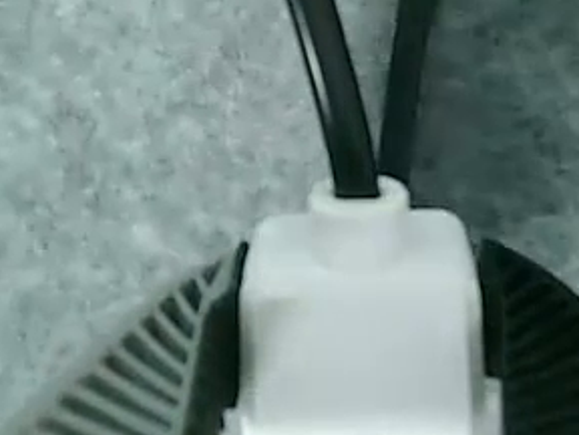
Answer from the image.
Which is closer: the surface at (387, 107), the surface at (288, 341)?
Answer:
the surface at (288, 341)
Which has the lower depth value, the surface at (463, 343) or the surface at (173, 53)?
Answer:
the surface at (463, 343)
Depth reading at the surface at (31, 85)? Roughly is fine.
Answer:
7 inches
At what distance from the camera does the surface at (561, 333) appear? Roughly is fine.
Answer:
4 inches
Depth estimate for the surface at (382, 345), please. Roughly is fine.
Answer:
4 inches
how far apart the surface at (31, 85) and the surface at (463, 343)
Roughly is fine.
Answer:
4 inches
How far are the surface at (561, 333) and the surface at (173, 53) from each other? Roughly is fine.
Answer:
3 inches
